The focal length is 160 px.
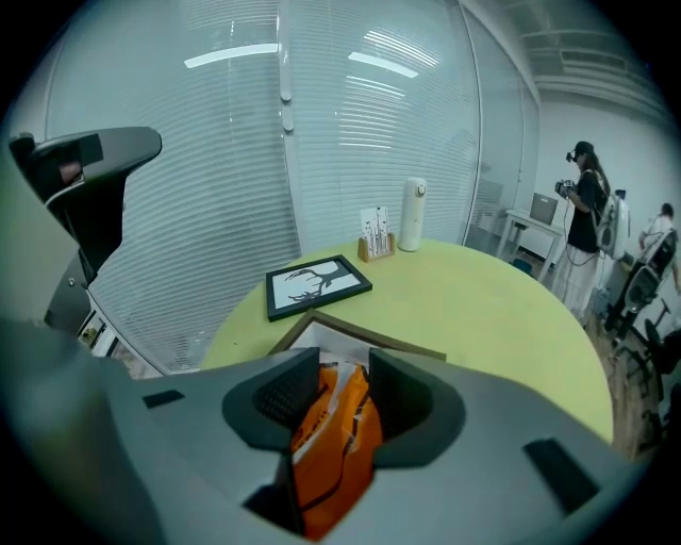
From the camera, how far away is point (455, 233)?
0.868 metres

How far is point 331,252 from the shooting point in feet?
1.453

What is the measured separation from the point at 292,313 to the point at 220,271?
421 millimetres

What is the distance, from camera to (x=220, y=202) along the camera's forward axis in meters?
0.392

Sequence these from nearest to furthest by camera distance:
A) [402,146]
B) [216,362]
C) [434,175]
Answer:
1. [216,362]
2. [402,146]
3. [434,175]

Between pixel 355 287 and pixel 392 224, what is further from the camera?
pixel 392 224

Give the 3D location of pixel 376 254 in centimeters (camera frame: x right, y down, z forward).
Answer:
(9.0, -3.9, 40.3)

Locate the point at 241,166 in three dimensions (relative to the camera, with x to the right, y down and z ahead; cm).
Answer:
(-28.5, -29.5, 36.7)

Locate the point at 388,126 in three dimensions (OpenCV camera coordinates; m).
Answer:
(0.169, -0.507, 0.439)

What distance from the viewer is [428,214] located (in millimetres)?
708

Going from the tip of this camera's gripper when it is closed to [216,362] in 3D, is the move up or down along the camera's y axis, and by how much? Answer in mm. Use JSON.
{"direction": "down", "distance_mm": 78}

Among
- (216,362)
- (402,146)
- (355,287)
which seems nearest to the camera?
(216,362)

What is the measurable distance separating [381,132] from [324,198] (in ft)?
1.029

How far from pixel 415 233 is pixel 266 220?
0.448 m

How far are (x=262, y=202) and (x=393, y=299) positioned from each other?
45.5cm

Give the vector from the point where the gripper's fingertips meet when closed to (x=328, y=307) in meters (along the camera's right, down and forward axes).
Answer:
(-0.015, 0.010, 0.164)

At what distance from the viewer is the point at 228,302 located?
0.551m

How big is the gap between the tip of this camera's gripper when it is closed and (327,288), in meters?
0.192

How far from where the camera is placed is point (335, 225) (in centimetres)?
57.2

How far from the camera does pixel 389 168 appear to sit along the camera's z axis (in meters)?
0.527

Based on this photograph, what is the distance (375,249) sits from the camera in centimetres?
39.9

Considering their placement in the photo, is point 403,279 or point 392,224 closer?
point 403,279

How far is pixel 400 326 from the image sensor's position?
22.8 cm

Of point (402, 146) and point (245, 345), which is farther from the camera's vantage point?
point (402, 146)

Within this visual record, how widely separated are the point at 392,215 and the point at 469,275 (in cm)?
40.9

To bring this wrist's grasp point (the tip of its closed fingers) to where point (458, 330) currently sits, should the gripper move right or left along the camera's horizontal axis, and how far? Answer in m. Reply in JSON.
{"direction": "right", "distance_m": 0.188}

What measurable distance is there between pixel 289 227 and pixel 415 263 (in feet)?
1.320
